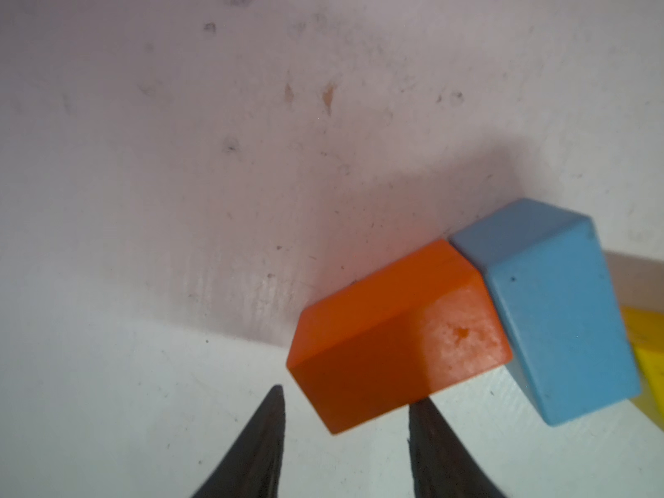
Which of the orange wooden brick at <379, 340> or point <123, 167> is the shorter distance from the camera? orange wooden brick at <379, 340>
Now determine: point <66, 151> or the light-blue wooden brick at <556, 310>, which is farther from the camera? point <66, 151>
Checking: how far is the orange wooden brick at <379, 340> from the light-blue wooden brick at <556, 310>? (Unit: mm) No need to be exact. 48
Is point <112, 121> more in the foreground than point <186, 444>? Yes
does point <78, 116> sit further than 200 mm away from the lens No
Estimate the distance between the camera and point <278, 65>. (Unit: mm) No need to be exact. 85
